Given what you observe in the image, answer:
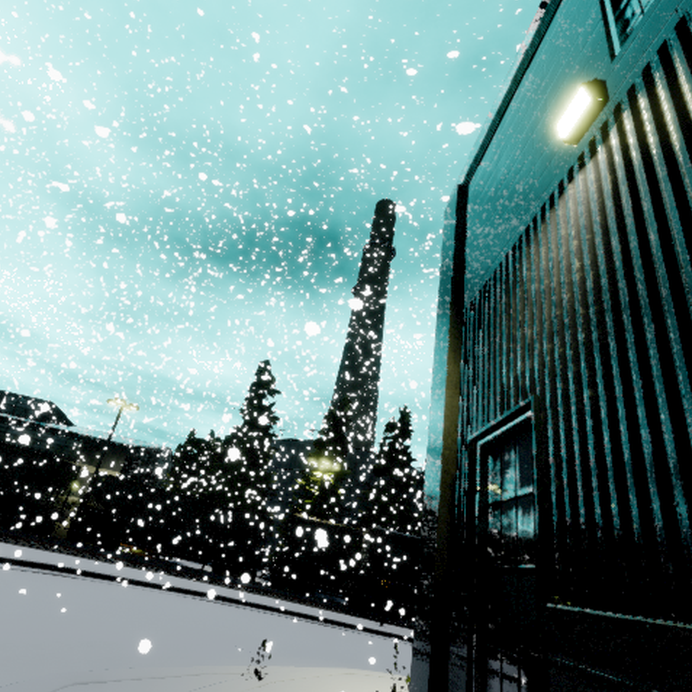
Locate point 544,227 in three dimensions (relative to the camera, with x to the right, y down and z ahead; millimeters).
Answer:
(1920, -1190, 4685)

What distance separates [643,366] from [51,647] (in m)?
8.86

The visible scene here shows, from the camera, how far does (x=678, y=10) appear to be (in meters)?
3.20

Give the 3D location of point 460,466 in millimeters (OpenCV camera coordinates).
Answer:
(1323, 1392, 5826)

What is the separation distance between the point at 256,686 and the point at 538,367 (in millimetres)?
6116

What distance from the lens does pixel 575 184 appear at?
13.8 feet

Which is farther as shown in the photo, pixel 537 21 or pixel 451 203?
pixel 451 203

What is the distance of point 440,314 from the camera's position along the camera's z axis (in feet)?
24.3

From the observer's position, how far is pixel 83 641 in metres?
8.07

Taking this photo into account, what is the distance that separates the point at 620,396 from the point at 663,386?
0.36 meters

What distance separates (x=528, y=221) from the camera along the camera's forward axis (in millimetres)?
5105

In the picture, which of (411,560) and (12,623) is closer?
(12,623)

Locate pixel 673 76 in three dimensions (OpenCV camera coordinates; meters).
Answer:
(2.13, -1.79, 3.14)

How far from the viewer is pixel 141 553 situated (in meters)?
36.8

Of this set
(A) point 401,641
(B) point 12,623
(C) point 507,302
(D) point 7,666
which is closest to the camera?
(C) point 507,302

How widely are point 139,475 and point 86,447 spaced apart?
21.0 feet

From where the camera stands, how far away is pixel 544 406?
408 centimetres

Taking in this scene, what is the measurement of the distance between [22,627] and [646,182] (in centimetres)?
1067

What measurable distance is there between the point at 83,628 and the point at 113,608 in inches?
139

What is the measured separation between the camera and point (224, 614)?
16.7 m

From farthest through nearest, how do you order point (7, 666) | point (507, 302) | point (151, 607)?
1. point (151, 607)
2. point (7, 666)
3. point (507, 302)

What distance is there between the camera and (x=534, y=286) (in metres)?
4.68

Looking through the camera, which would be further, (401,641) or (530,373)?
(401,641)
